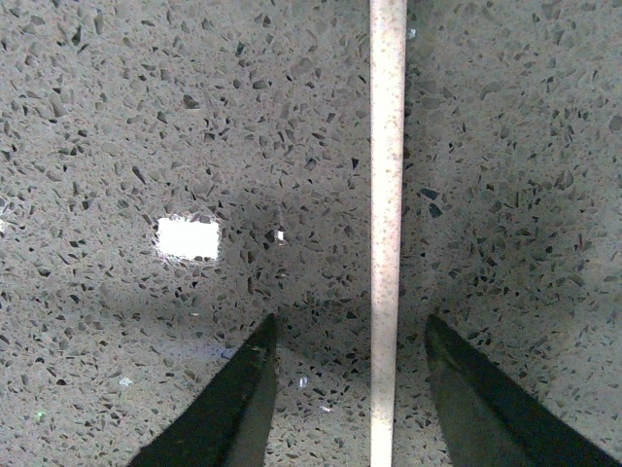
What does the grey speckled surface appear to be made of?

Terrazzo or speckled stone

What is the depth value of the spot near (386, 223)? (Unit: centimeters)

8.9 cm.

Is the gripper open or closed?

Open

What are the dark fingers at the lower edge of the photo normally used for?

Gripping objects

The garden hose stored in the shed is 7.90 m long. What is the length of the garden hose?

7.90 m

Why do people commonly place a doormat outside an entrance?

A doormat allows people to wipe dirt and moisture from their shoes before entering.

